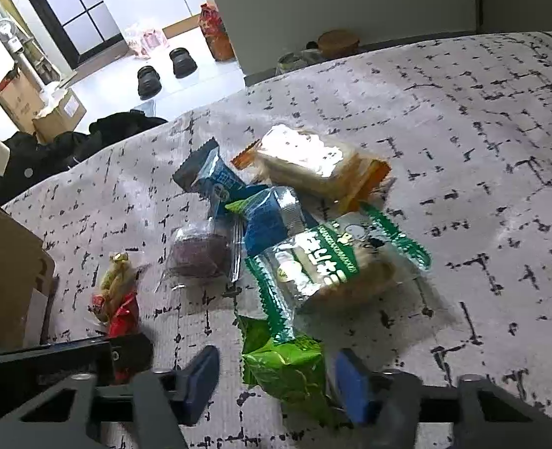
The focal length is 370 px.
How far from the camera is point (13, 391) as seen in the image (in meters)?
0.091

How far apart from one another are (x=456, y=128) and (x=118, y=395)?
24.8 cm

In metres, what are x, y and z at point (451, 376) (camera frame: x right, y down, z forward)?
(0.081, 0.067, 0.145)

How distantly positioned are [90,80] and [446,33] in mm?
2261

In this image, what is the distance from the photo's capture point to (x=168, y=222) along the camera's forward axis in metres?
0.282

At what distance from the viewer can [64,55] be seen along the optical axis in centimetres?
252.0

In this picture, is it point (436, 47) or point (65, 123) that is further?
point (65, 123)

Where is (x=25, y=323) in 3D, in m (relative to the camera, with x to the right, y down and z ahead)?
(-0.187, 0.068, 0.221)

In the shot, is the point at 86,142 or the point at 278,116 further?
the point at 86,142

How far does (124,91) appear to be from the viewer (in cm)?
178.6

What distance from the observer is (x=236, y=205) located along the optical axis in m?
0.230

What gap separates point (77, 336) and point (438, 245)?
0.249m

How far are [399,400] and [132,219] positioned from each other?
27.1 centimetres

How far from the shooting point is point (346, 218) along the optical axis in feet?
0.642

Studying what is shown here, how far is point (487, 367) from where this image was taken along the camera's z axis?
141 millimetres

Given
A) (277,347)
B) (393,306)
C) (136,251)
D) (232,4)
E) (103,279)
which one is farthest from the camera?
(232,4)

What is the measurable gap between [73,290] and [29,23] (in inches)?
126.83

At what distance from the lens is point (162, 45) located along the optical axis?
2.043m

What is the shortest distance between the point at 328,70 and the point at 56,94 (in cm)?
197.2

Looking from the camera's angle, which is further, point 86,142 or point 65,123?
point 65,123

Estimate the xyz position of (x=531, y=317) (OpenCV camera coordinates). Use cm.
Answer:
(12.6, 4.2, 14.6)

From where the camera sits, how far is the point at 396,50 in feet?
1.071

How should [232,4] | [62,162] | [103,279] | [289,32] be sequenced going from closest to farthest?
[103,279] < [232,4] < [289,32] < [62,162]
